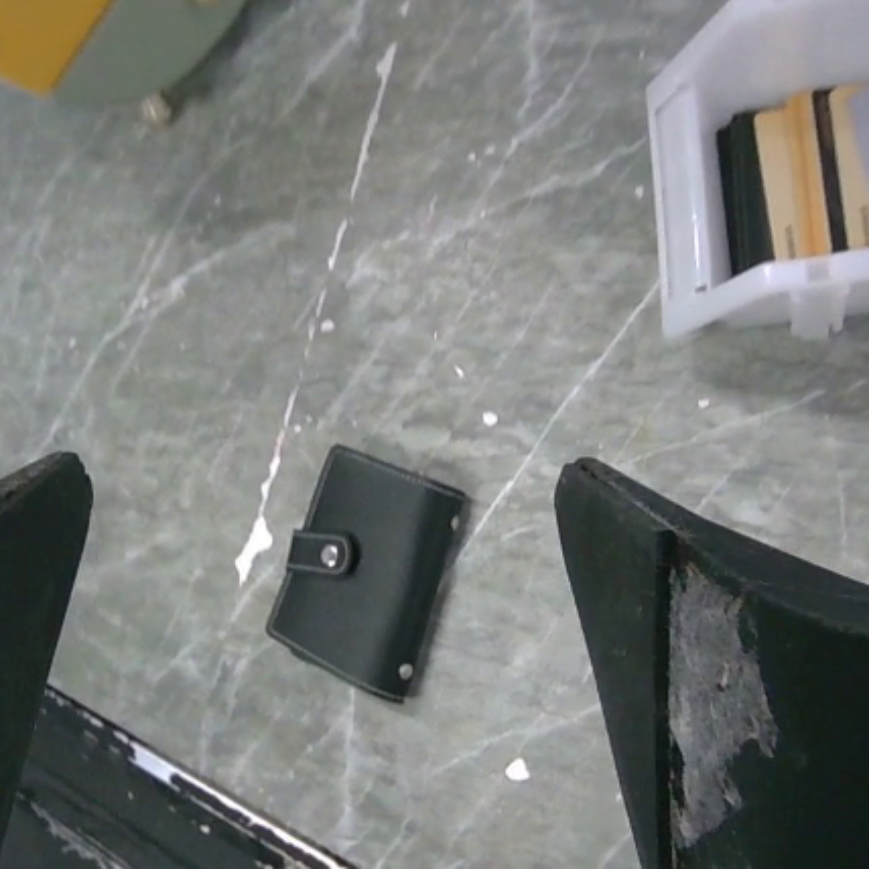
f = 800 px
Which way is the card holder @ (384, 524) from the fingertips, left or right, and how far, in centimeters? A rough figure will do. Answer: 2 to the right
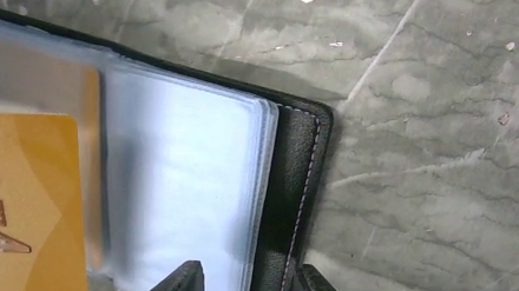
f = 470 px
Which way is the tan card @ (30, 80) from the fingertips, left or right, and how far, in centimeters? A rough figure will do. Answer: 9 to the left
